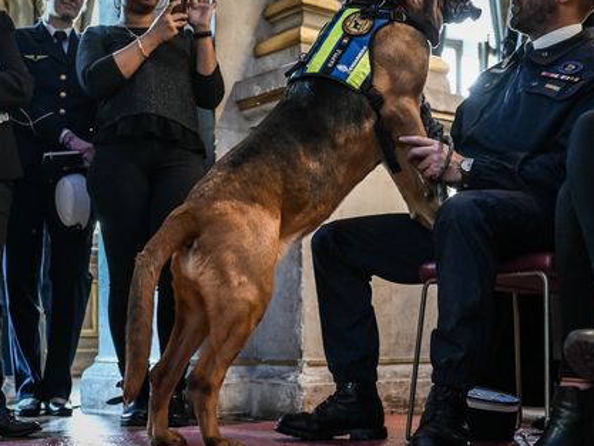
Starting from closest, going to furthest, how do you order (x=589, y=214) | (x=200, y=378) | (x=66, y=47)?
1. (x=589, y=214)
2. (x=200, y=378)
3. (x=66, y=47)

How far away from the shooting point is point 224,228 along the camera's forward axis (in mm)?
2471

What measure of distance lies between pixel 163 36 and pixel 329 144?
82 cm

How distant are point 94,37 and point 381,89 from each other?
114 cm

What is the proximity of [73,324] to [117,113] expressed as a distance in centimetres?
89

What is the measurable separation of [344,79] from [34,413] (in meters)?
1.73

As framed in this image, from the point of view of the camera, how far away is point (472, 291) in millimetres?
2345

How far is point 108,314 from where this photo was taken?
3.35m

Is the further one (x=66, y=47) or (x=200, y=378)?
(x=66, y=47)

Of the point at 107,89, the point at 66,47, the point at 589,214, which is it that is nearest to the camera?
the point at 589,214

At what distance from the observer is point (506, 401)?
9.26ft

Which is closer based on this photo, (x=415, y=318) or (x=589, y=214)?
(x=589, y=214)

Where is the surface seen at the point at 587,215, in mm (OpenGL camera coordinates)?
(578, 15, -2047)

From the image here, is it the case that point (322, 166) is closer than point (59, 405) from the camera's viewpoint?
Yes

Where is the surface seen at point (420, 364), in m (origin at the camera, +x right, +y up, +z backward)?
(0.47, -0.53, -3.90)

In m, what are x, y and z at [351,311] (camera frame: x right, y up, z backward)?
(0.15, -0.25, -2.88)

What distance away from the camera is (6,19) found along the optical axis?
10.8ft

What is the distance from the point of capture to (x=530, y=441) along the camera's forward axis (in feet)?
9.61

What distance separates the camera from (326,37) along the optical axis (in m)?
2.95

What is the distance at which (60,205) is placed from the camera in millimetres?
3656

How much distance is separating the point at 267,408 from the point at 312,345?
0.28 metres

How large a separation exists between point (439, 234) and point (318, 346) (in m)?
1.32

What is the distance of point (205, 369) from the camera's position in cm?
251
